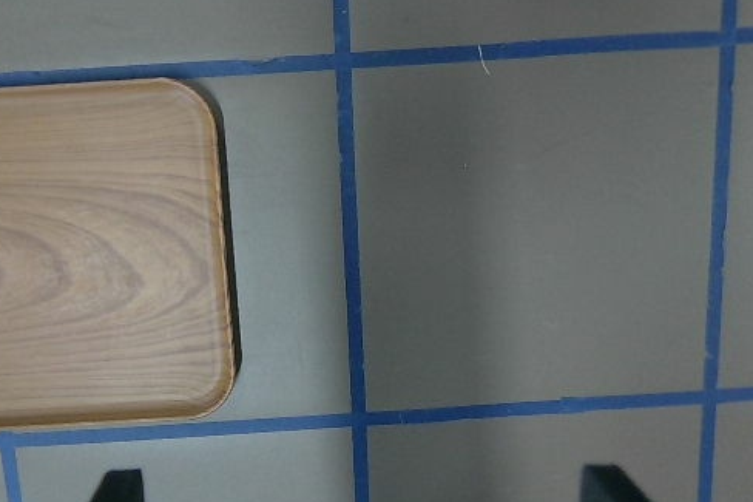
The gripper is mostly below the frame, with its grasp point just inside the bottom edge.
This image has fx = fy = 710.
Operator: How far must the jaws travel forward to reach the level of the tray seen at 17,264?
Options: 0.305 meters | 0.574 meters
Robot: 0.305 meters
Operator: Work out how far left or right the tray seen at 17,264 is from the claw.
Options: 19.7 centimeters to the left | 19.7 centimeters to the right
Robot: 19.7 centimeters to the left
